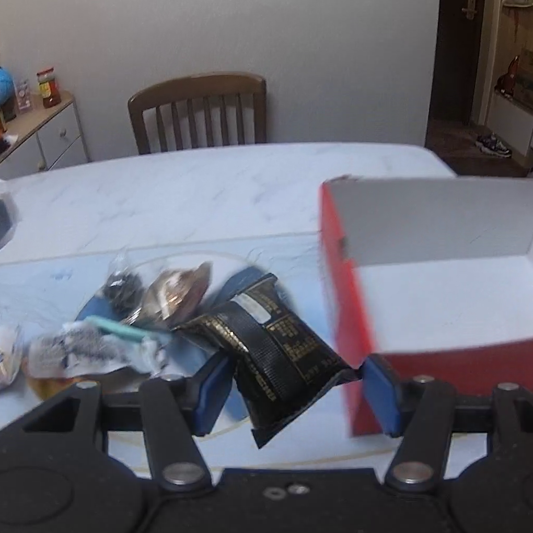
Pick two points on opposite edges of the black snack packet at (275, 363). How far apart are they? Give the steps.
True size ≈ 5.0 cm
Edge pixels: (232, 298), (307, 409)
Size in pixels = sqrt((307 - 232)^2 + (409 - 298)^2) = 134 px
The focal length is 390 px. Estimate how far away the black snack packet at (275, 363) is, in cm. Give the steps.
Depth = focal length * true size / size in pixels = 390 * 5.0 / 134 = 14.6 cm
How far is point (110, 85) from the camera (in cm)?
112.3
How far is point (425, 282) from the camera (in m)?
0.41
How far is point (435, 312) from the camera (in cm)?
38.0
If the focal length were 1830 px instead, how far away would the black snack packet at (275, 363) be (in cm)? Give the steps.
Depth = focal length * true size / size in pixels = 1830 * 5.0 / 134 = 68.3 cm
